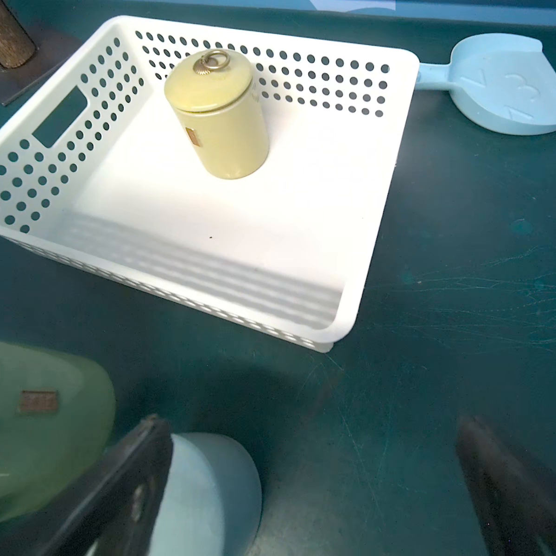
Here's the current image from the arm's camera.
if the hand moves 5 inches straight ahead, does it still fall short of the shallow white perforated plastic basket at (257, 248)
Yes
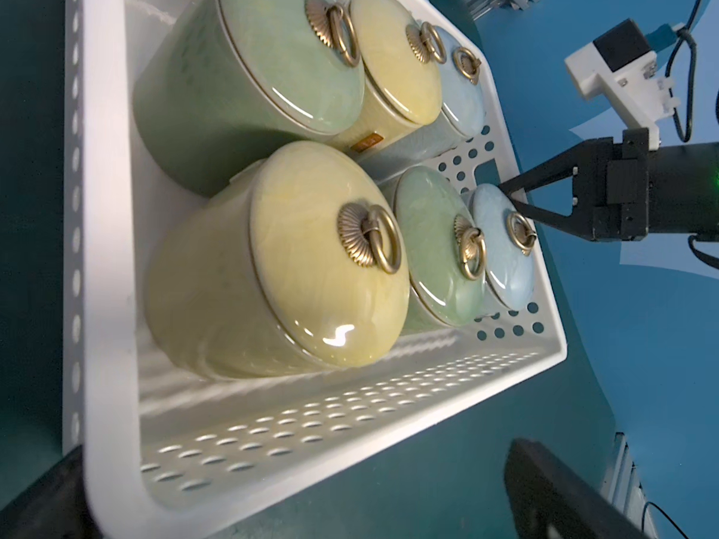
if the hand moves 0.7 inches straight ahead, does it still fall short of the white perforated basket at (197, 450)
Yes
